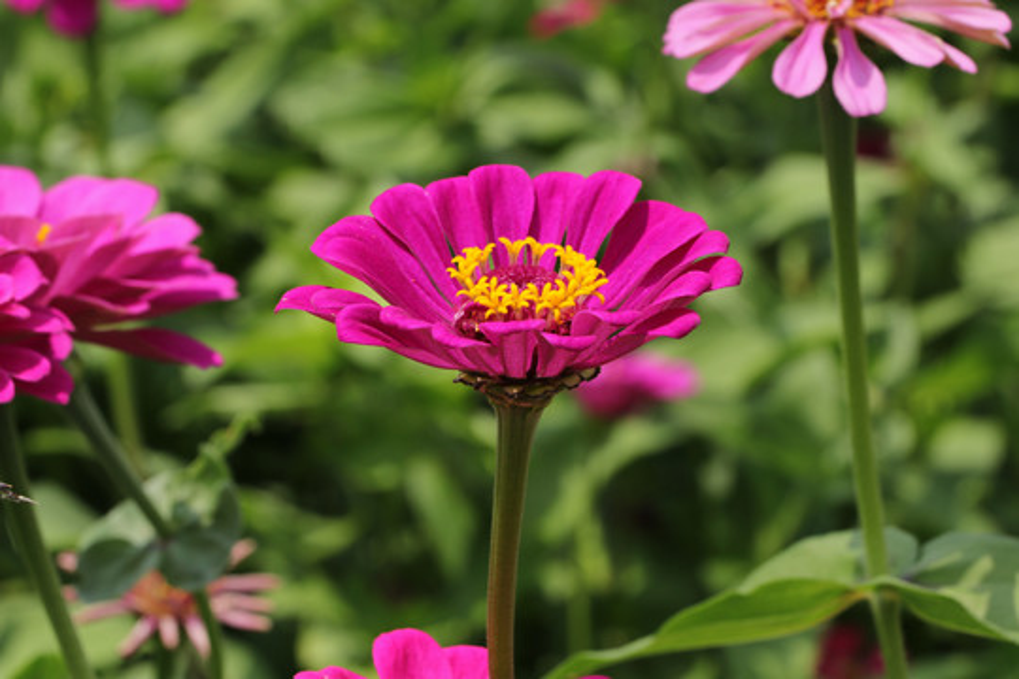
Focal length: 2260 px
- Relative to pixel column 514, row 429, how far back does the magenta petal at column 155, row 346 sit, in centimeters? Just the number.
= 5.0
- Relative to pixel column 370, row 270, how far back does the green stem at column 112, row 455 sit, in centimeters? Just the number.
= 4.9
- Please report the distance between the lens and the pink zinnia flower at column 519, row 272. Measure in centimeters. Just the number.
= 33.4
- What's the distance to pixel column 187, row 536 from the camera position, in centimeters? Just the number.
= 37.8
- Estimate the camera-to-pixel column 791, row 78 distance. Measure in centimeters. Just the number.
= 34.9
